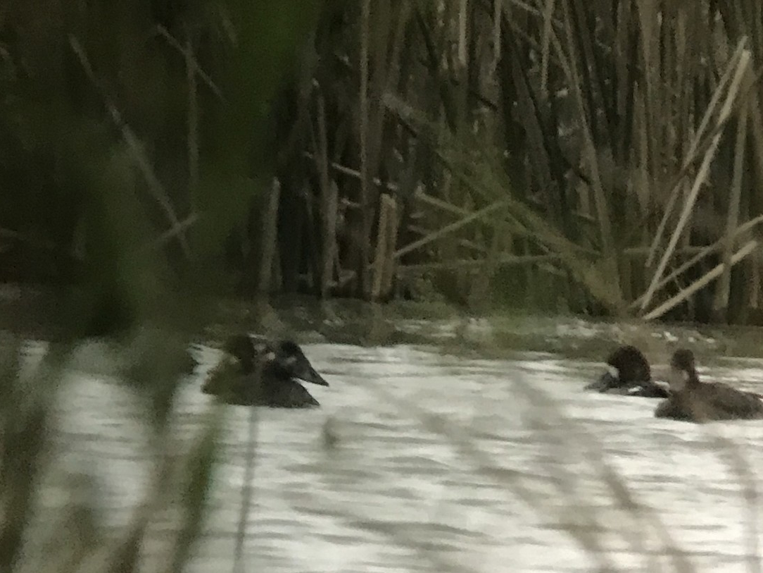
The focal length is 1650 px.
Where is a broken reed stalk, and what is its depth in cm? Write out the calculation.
Pixel: (269, 238)
Opposite edges: (263, 295), (274, 178)
Size in the image = sqrt((274 - 263)**2 + (295 - 178)**2) = 118 px
True size ~ 35.0 cm
Depth = focal length * true size / size in the image = 1650 * 35.0 / 118 = 489.4 cm
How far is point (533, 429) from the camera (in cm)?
505.6
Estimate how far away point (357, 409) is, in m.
5.044
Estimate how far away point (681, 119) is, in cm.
537.6
